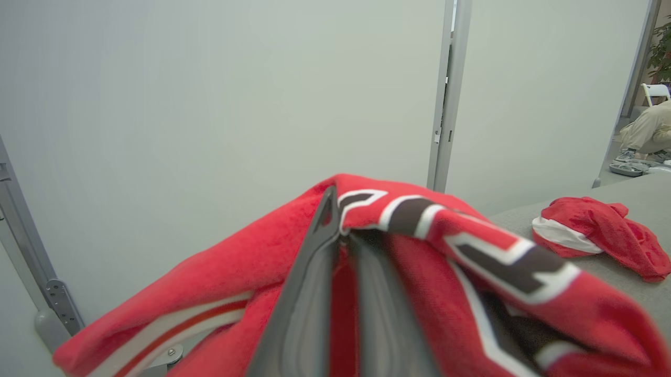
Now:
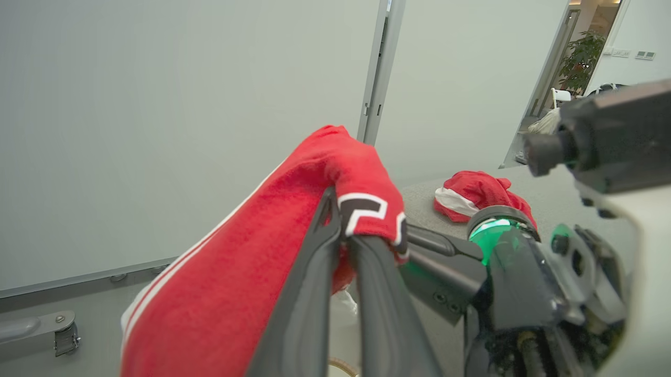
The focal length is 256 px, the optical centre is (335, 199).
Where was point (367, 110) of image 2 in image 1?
[438, 138]
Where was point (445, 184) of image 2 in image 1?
[544, 213]
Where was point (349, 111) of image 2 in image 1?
[419, 138]
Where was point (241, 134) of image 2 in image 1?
[318, 174]
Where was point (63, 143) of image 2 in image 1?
[174, 195]
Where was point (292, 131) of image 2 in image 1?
[365, 166]
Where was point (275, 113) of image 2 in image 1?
[348, 151]
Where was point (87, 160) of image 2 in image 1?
[192, 208]
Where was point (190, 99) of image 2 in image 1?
[274, 147]
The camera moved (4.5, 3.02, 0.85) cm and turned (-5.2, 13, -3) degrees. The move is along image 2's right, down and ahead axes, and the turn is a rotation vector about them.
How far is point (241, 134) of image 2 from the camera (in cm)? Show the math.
Same point in image 1: (318, 174)
Lens distortion: small
Without the rotation = (318, 174) rotated by (5.2, -13, 3) degrees = (259, 146)
Disparity in x = 259 - 241 = 18 px
Pixels from centre = 259 - 335 = -76 px
Depth = (focal length × move right - pixels from centre × move ahead) / disparity = (256 × 4.5 - (-76) × 0.85) / 18 = (1152 - (-64.6)) / 18 = 1216.6 / 18 = 67.6 cm
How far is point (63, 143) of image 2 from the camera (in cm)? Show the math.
Same point in image 1: (174, 195)
Lens distortion: too large to triangulate
Estimated depth ≈ 49.8 cm
